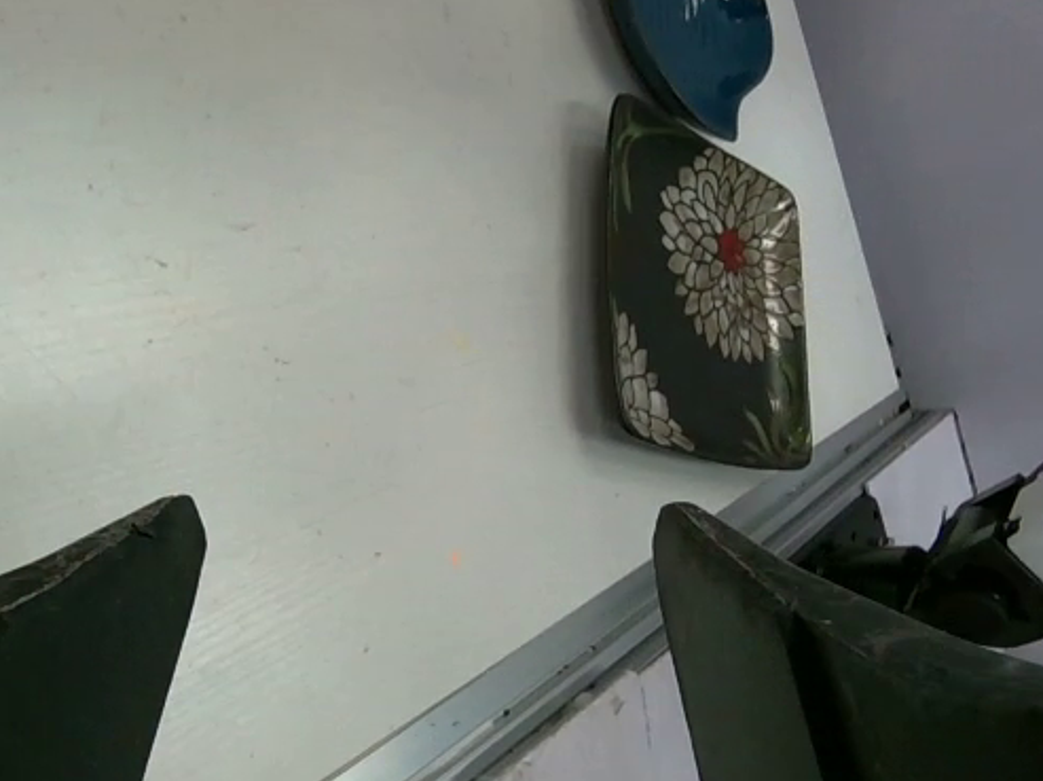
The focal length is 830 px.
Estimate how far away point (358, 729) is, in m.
0.323
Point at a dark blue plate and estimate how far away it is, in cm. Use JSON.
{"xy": [688, 3], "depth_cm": 51.6}
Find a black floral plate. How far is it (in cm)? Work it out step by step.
Pixel: (703, 238)
Edges: (696, 134), (715, 459)
Size in the image = √((715 - 696)² + (459 - 134)²) = 326 px
True size ≈ 19.1 cm
Distance from the camera = focal length × true size / size in the image = 830 × 19.1 / 326 = 48.6 cm
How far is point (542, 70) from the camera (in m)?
0.445
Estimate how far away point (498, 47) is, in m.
0.425
